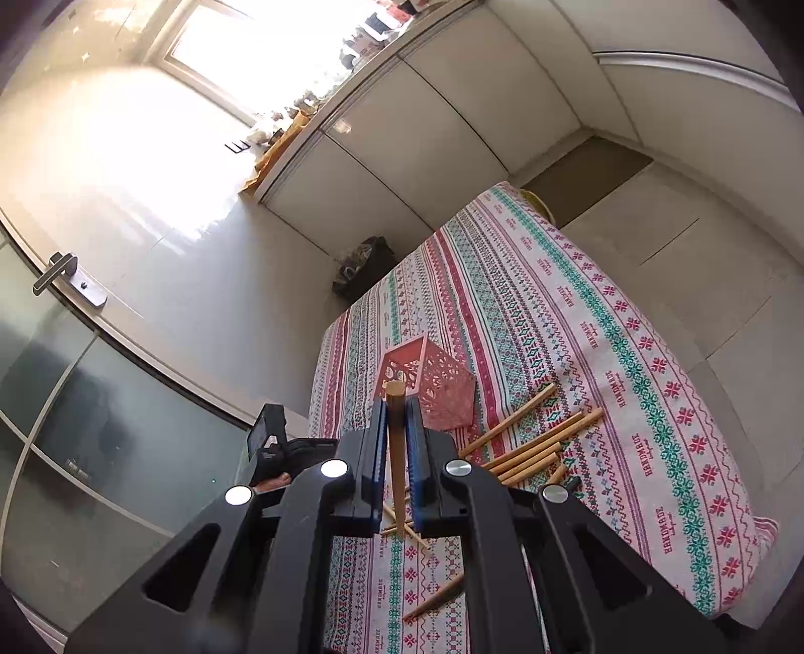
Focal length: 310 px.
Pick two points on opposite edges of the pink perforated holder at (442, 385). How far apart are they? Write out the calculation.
Physical size ≈ 12.7 cm
Opposite edges: (383, 356), (473, 410)
Size in pixels = sqrt((473 - 383)^2 + (410 - 356)^2) = 105 px
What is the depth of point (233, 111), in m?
1.295
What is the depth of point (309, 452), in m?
0.359
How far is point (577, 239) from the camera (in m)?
0.757
